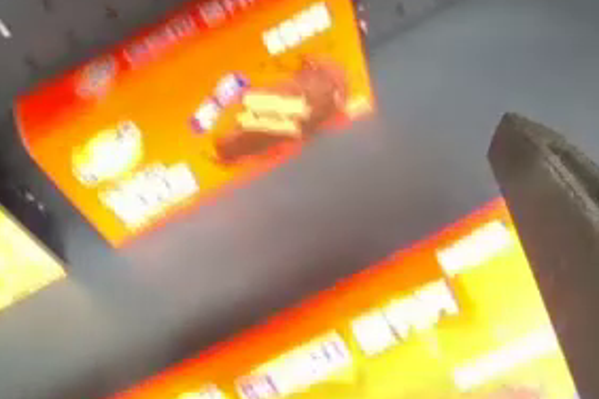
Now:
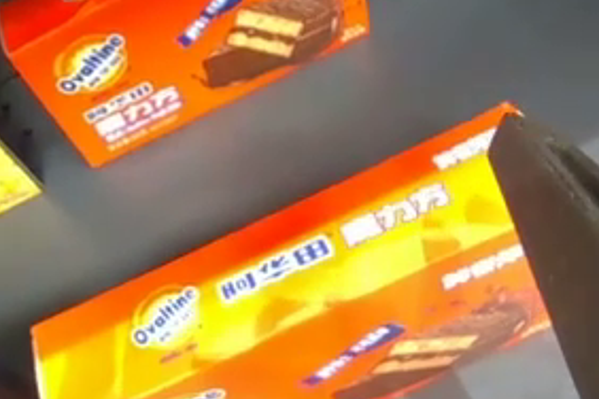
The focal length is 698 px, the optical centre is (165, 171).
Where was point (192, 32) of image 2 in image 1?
[201, 115]
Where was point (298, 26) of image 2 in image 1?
[302, 103]
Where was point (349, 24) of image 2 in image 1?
[351, 95]
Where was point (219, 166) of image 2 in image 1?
[235, 243]
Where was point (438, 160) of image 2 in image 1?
[443, 255]
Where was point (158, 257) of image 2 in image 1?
[179, 336]
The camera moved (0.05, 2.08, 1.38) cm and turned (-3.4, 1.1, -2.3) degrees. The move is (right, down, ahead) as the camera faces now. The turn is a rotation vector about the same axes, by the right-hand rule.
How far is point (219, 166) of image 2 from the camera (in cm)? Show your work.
Match in image 1: (235, 243)
Lens distortion: small
With the camera's turn undone = (235, 243) rotated by (3.4, -1.1, 2.3) degrees = (219, 204)
Disparity in y = 204 - 166 = 38 px
Pixels from centre = 204 - 171 = 33 px
Depth = (focal length × move down - pixels from centre × move ahead) / disparity = (698 × 2.08 - 33 × 1.38) / 38 = (1451.84 - 45.54) / 38 = 1406.3 / 38 = 37.0 cm
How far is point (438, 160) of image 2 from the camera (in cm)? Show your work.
Match in image 1: (443, 255)
Lens distortion: small
With the camera's turn undone = (443, 255) rotated by (3.4, -1.1, 2.3) degrees = (423, 223)
Disparity in y = 223 - 160 = 63 px
Pixels from centre = 223 - 171 = 52 px
Depth = (focal length × move down - pixels from centre × move ahead) / disparity = (698 × 2.08 - 52 × 1.38) / 63 = (1451.84 - 71.76) / 63 = 1380.08 / 63 = 21.9 cm
